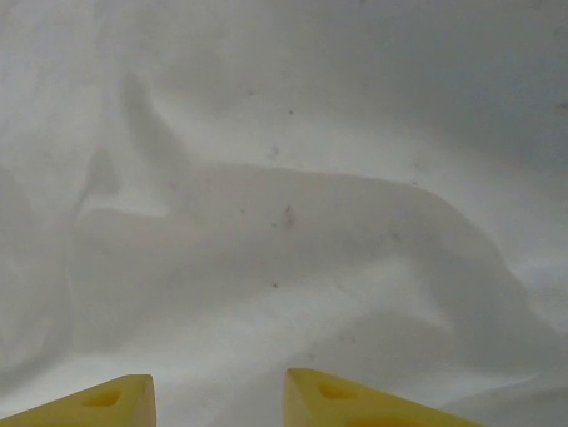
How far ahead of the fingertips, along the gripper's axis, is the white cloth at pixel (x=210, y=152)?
About 105 mm
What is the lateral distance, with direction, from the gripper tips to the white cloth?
Left: 2 mm
